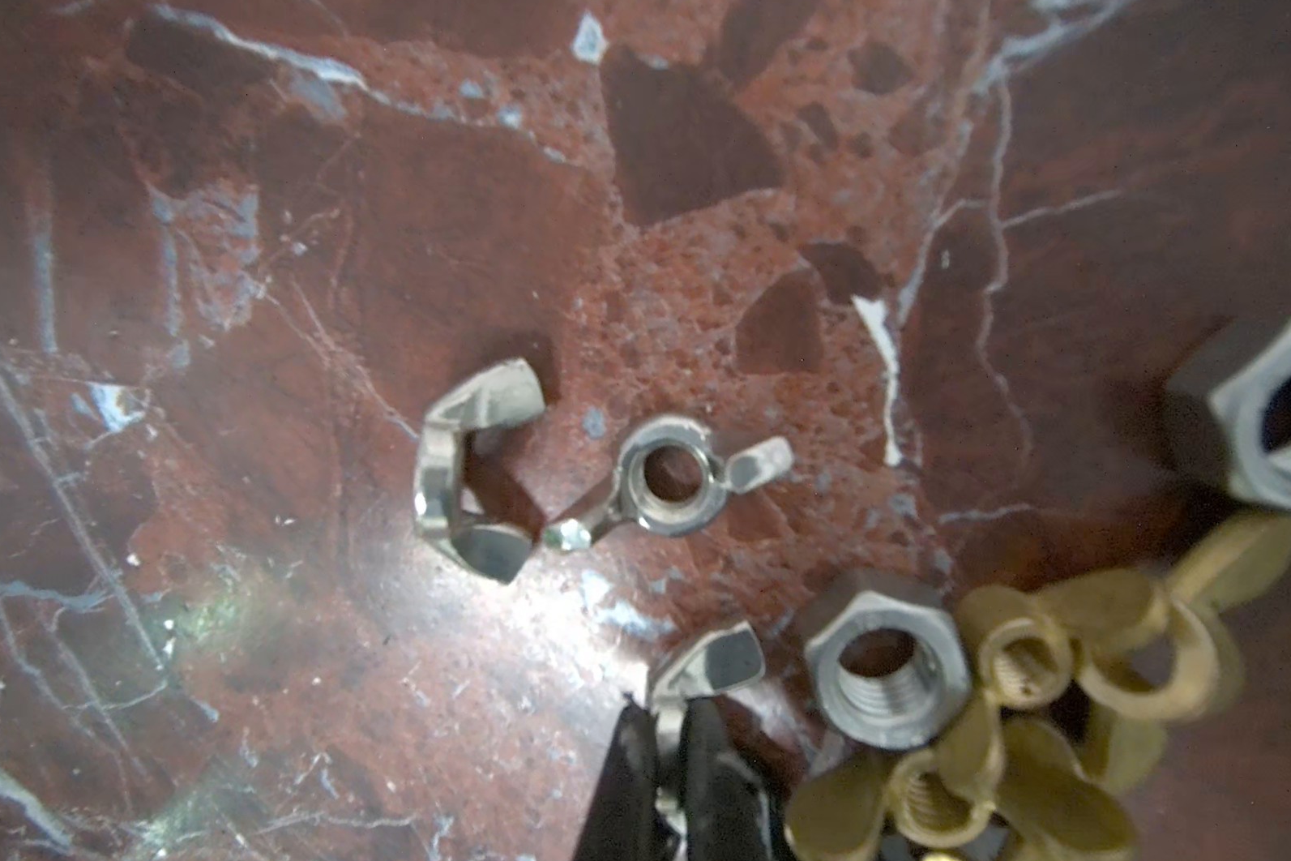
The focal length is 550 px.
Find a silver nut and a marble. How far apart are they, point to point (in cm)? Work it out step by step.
Silver nut: at (889, 710), depth ≈ 9.1 cm
Marble: at (862, 190), depth ≈ 8.6 cm
Difference in the image plane ≈ 7.9 cm
Depth difference = 9.1 - 8.6 = 0.5 cm
Distance = sqrt(difference in the image plane^2 + depth difference^2) = sqrt(7.9^2 + 0.5^2) = 7.9 cm
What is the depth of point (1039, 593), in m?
0.090
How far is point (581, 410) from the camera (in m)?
0.100
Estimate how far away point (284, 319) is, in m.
0.106
